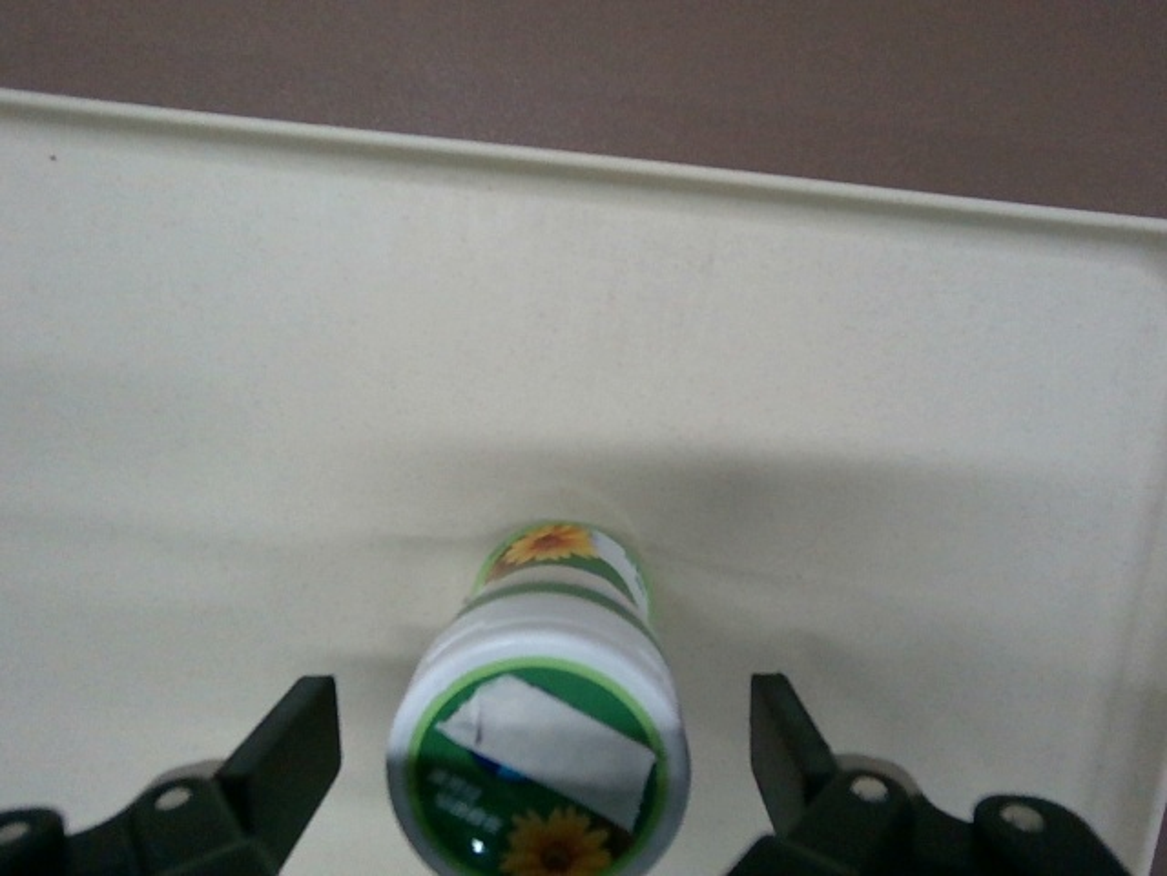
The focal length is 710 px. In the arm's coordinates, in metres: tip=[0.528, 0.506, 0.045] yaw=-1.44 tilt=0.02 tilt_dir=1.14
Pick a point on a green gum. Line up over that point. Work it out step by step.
Green gum: pixel (542, 741)
Where the gripper would land: (547, 680)
Offset right in the image: about 0.002 m
Offset up in the image: about 0.006 m, after correcting for the viewing angle (in raw pixels, the point is below the landing spot)
Image right, in the arm's axes = (cos(yaw), sin(yaw)) = (cos(-1.44), sin(-1.44)) = (0.130, -0.991)
Image up, in the arm's axes = (-sin(yaw), cos(yaw)) = (0.991, 0.130)
Move = offset right * image right + offset up * image up = 0.002 * (0.130, -0.991) + 0.006 * (0.991, 0.130) = (0.006, -0.001) m
New position = tip + move = (0.528, 0.506) + (0.006, -0.001) = (0.534, 0.505) m
Length of the move = sqrt(0.006^2 + (-0.001)^2) = 0.006 m
Lined up to begin with (within 0.02 m)? 0.006 < 0.02, so yes
